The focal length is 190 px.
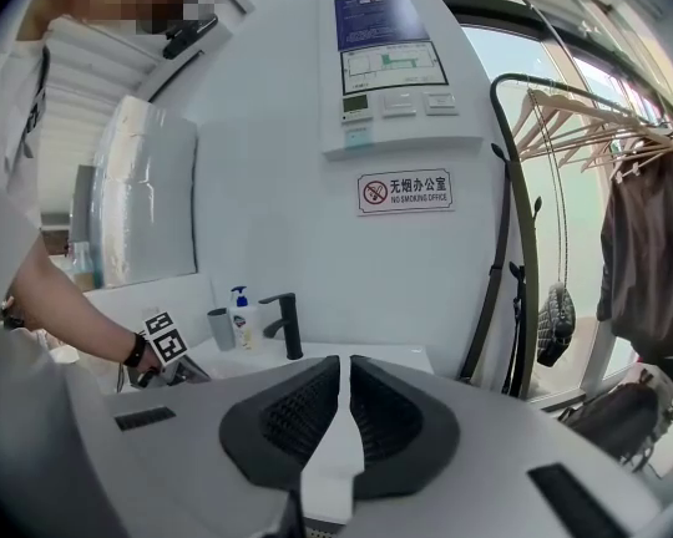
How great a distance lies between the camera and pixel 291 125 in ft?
1.71

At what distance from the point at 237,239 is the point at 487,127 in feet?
2.75

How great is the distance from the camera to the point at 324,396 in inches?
3.50

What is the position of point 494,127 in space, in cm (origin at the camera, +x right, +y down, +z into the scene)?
(40.5, -36.7, 32.0)

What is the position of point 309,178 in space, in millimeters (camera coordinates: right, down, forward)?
(-82, -269, 526)

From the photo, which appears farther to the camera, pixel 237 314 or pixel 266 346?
pixel 266 346

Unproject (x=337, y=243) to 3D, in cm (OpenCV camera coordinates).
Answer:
(0.1, -7.2, 52.5)

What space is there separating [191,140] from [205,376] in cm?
91.6

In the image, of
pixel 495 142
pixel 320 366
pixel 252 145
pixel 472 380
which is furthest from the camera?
pixel 252 145

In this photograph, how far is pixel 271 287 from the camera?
0.60 m

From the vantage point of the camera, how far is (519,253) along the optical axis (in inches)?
13.26

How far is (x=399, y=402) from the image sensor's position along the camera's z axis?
6.5cm

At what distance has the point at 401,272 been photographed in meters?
0.48

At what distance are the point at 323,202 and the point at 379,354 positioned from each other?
1.473 ft

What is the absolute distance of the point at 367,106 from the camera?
40.6 centimetres

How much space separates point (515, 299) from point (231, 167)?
0.98 m

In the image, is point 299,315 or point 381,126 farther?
point 299,315

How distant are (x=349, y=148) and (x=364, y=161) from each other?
2.22 inches

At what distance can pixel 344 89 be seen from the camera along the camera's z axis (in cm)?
41.9

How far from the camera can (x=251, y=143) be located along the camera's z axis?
22.47 inches

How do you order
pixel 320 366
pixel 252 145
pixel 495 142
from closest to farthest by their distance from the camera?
pixel 320 366 → pixel 495 142 → pixel 252 145

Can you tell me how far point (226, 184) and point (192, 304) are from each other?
1.499 ft

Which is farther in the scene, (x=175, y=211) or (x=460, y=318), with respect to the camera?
(x=175, y=211)
